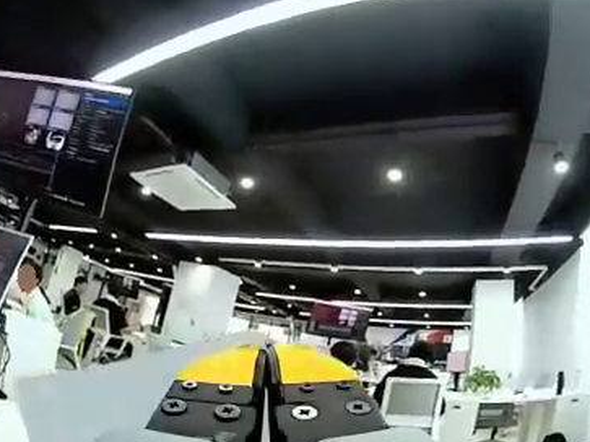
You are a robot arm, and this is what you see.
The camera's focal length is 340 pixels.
Q1. What depth would a depth sensor at the camera report for the point at (x=423, y=44) (feet)? Digits only.
A1. 6.8

Q2. Is it the point at (x=226, y=112) or the point at (x=481, y=137) that's closer to the camera?
A2. point at (x=481, y=137)

Q3. How far do you reckon the point at (x=226, y=112) is from the point at (x=423, y=44) (feet)? Digits only.
A3. 6.2

